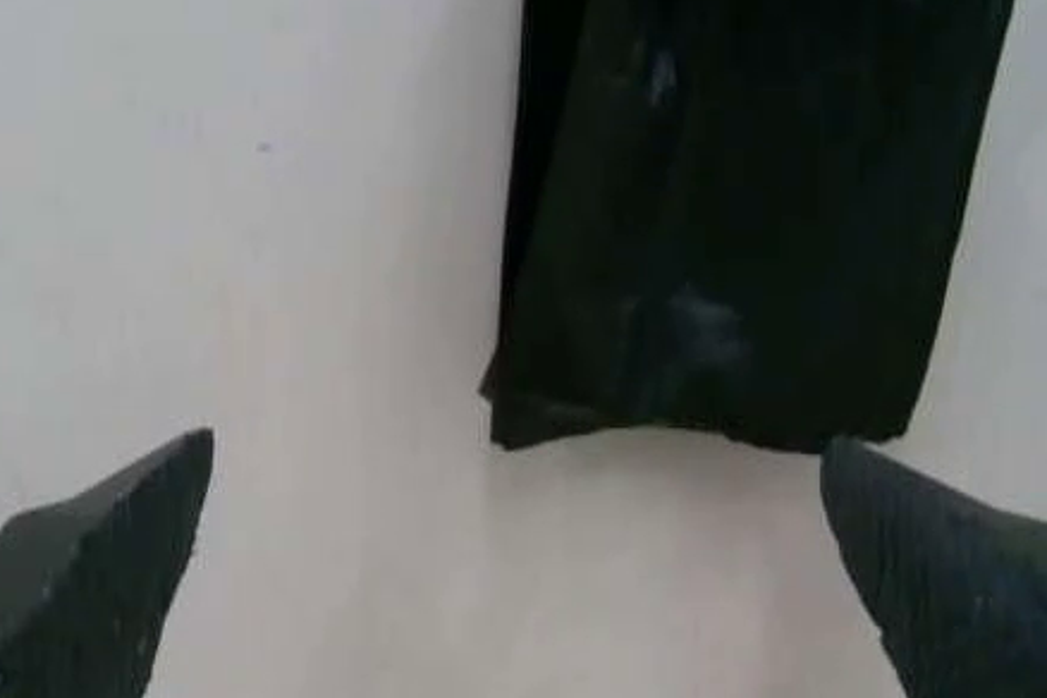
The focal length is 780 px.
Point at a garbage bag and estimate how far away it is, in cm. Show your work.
Position in the image: (761, 58)
Edge pixels: (517, 140), (969, 183)
Apparent span = sqrt((969 - 517)^2 + (183 - 140)^2) = 454 px
True span: about 28.9 cm
Distance from the camera = focal length * true span / apparent span = 780 * 28.9 / 454 = 49.7 cm
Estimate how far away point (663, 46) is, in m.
0.443
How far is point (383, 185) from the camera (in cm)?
50.2
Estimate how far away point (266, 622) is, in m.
0.592
